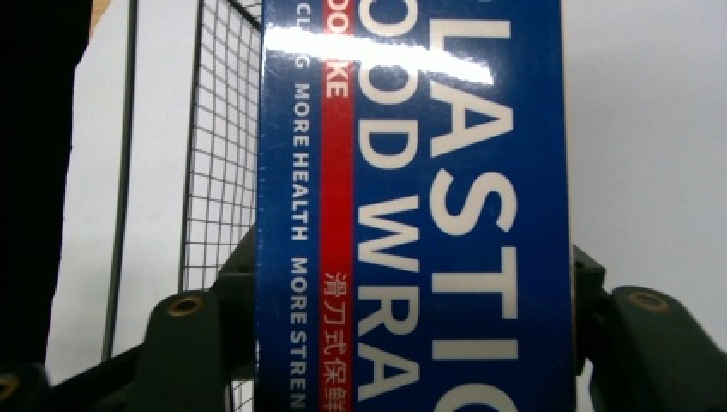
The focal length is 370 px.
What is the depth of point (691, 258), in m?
0.19
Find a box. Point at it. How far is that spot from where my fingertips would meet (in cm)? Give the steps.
Where the fingertips would meet: pixel (392, 234), depth ~ 11.2 cm
Box: pixel (415, 321), depth ~ 5.5 cm
Ahead = object depth - fingertip depth = 5.5 - 11.2 = -5.7 cm
Right of the fingertips ~ -0.1 cm
Down from the fingertips ~ 0.9 cm
Distance = sqrt(ahead**2 + right**2 + down**2) = sqrt((-5.7)**2 + (-0.1)**2 + 0.9**2) = 5.8 cm
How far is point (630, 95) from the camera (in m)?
0.21
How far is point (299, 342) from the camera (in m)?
0.05
